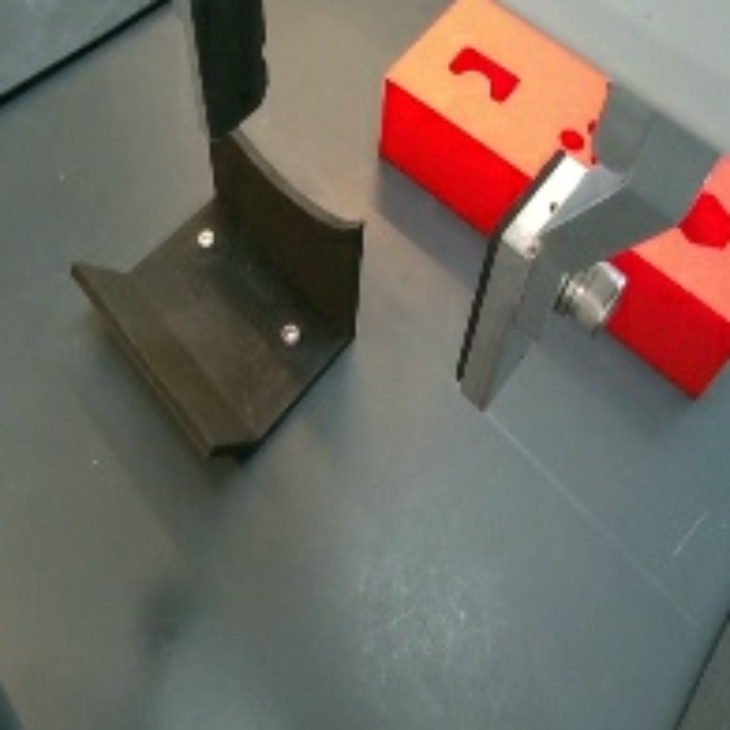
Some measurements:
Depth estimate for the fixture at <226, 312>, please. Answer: About 0.336 meters.
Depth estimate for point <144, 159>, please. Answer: About 0.391 meters.
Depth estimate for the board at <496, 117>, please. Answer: About 0.359 meters.
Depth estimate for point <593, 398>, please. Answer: About 0.341 meters.
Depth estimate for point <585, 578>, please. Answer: About 0.297 meters.
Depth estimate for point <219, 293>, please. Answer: About 0.341 meters.
